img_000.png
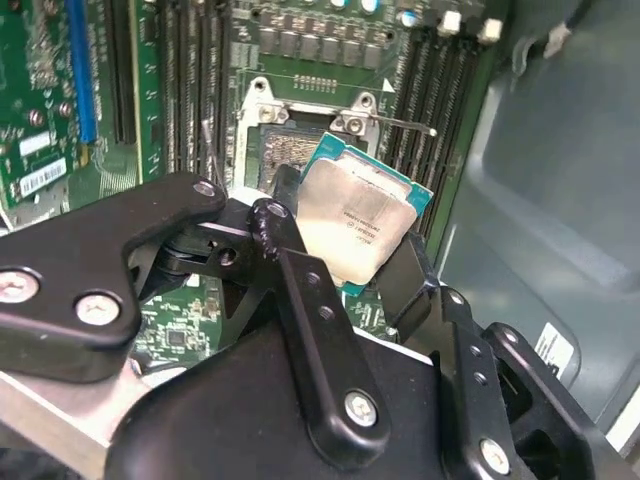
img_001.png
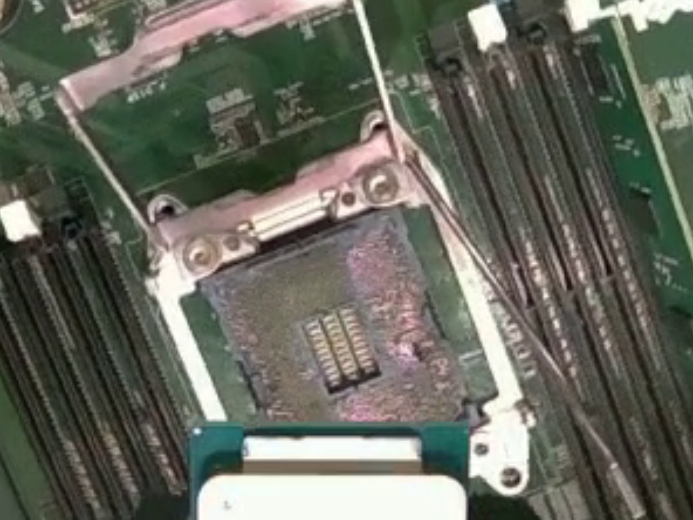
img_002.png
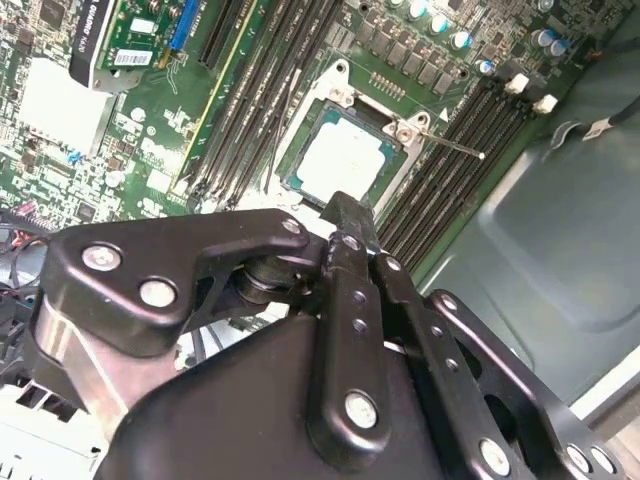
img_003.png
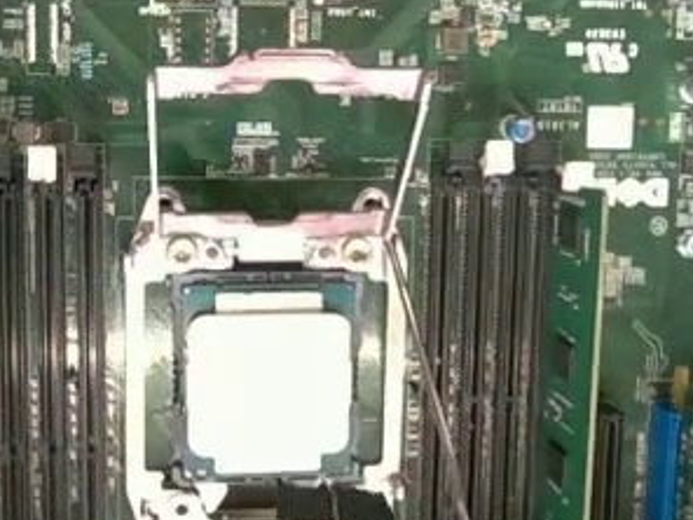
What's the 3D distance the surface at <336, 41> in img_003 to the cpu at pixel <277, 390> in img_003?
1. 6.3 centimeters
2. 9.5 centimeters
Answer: 2.
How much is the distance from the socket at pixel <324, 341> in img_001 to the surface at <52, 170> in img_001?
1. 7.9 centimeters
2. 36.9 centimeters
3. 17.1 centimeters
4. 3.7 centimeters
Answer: 1.
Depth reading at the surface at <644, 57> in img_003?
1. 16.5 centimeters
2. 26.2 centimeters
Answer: 2.
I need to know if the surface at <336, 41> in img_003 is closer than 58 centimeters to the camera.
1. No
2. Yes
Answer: 2.
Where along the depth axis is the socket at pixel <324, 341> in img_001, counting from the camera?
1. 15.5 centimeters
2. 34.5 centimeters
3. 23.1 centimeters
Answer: 3.
